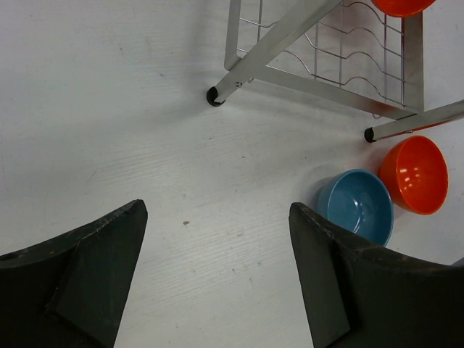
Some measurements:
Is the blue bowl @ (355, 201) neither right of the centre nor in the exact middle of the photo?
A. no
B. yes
A
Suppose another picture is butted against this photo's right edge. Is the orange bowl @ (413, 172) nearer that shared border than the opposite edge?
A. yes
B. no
A
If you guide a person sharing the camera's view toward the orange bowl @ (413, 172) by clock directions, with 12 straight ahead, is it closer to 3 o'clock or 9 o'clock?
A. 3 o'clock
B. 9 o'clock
A
